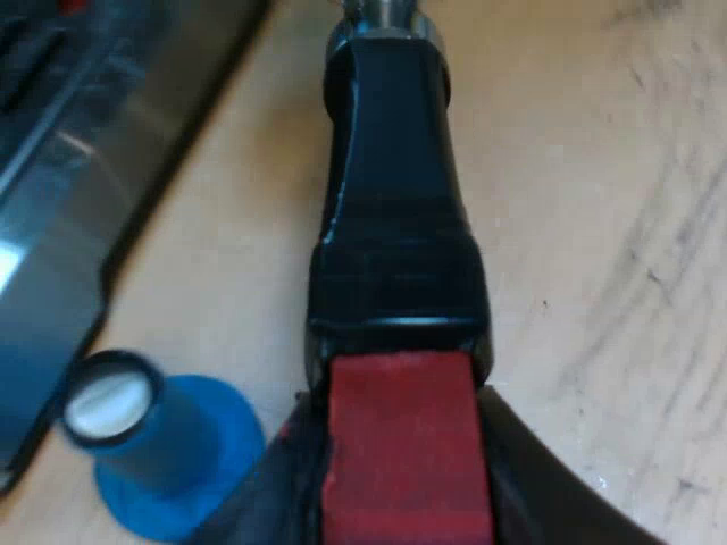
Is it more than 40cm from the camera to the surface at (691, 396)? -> No.
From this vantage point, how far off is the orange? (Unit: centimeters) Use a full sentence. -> This image doesn't seem to have an orange in it.
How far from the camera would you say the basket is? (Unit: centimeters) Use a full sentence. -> The camera can't see the basket from here.
